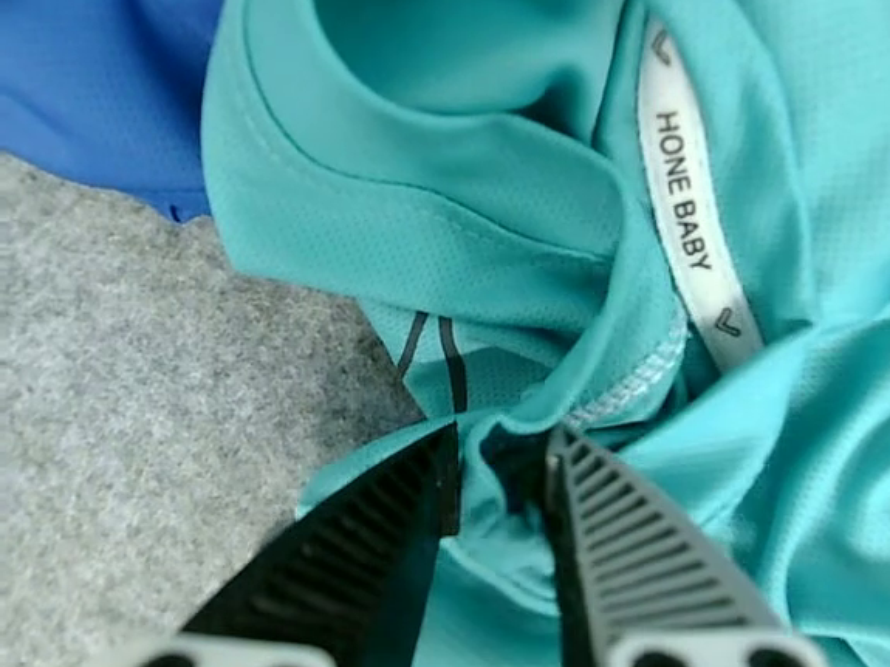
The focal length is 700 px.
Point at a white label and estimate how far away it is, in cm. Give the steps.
Position in the image: (689, 201)
Edges: (643, 38), (732, 367)
Span in pixels = sqrt((732 - 643)**2 + (367 - 38)**2) = 341 px
Actual span ~ 6.0 cm
Depth = focal length * actual span / span in pixels = 700 * 6.0 / 341 = 12.3 cm
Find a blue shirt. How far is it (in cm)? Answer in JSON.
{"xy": [95, 76], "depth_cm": 12.1}
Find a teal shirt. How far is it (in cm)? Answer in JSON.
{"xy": [773, 466], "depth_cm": 13.6}
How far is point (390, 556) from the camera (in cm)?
9.6
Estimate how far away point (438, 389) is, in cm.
14.1
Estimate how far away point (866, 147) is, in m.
0.119
